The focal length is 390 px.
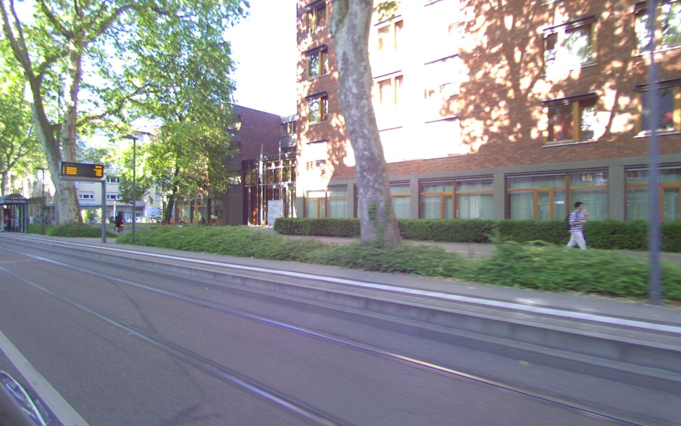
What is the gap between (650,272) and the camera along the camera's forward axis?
18.2 feet

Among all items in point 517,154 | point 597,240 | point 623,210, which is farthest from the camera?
point 517,154

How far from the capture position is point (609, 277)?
5.81m

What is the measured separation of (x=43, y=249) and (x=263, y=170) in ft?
86.5

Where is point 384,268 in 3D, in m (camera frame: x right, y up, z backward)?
(0.93, -1.14, -8.26)

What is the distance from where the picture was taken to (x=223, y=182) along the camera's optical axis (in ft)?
128

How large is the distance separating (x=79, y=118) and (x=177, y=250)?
57.9 ft

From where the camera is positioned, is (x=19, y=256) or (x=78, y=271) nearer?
(x=78, y=271)

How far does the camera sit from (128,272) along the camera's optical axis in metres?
10.4

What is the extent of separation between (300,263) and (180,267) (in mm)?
2805

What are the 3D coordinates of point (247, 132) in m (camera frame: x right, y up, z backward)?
(-10.87, 9.12, -45.42)

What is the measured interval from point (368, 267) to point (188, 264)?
432cm

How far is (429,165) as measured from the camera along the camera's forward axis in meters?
20.5

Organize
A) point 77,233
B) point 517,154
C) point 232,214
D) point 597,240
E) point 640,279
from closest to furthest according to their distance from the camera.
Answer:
1. point 640,279
2. point 597,240
3. point 517,154
4. point 77,233
5. point 232,214

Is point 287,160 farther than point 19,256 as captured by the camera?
Yes

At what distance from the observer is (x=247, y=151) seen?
45408 mm

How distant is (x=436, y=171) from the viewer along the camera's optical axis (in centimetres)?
2011

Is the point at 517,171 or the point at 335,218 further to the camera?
the point at 335,218

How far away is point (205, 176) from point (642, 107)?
34.3m

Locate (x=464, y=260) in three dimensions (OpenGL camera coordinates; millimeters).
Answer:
(2541, -937, -8008)

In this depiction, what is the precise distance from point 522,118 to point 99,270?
56.5 feet

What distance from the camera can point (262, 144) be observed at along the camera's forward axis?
4702 centimetres

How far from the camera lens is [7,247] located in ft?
66.8
